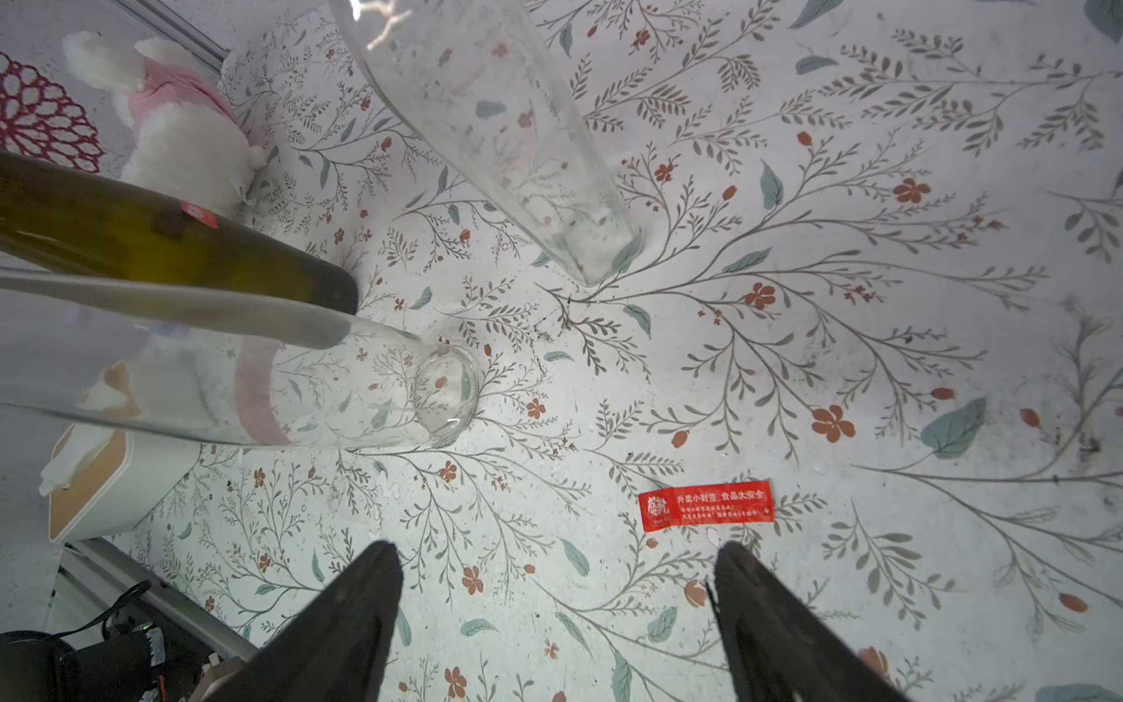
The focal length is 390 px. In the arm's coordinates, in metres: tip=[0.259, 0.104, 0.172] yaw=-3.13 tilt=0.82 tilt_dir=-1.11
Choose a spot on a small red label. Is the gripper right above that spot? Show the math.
Small red label: at (200, 213)
Going straight down, the gripper lands at: (673, 499)
Error right in the image ≈ -0.303 m
Error up in the image ≈ 0.183 m
Image right, in the arm's axes = (cos(yaw), sin(yaw)) = (cos(-3.13), sin(-3.13)) = (-1.000, -0.012)
Image up, in the arm's axes = (-sin(yaw), cos(yaw)) = (0.012, -1.000)
Move = error right × image right + error up × image up = -0.303 × (-1.000, -0.012) + 0.183 × (0.012, -1.000) = (0.305, -0.179) m
New position = tip + move = (0.259, 0.104) + (0.305, -0.179) = (0.564, -0.075) m
Distance to move = √(0.305² + (-0.179)²) = 0.354 m
Lined up (within 0.02 m)? 0.354 ≥ 0.02, so no
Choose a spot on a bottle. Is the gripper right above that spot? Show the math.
Bottle: at (185, 252)
Going straight down, the gripper lands at: (673, 499)
Error right in the image ≈ -0.302 m
Error up in the image ≈ 0.152 m
Image right, in the arm's axes = (cos(yaw), sin(yaw)) = (cos(-3.13), sin(-3.13)) = (-1.000, -0.012)
Image up, in the arm's axes = (-sin(yaw), cos(yaw)) = (0.012, -1.000)
Move = error right × image right + error up × image up = -0.302 × (-1.000, -0.012) + 0.152 × (0.012, -1.000) = (0.304, -0.148) m
New position = tip + move = (0.259, 0.104) + (0.304, -0.148) = (0.563, -0.044) m
Distance to move = √(0.304² + (-0.148)²) = 0.338 m
Lined up (within 0.02 m)? 0.338 ≥ 0.02, so no
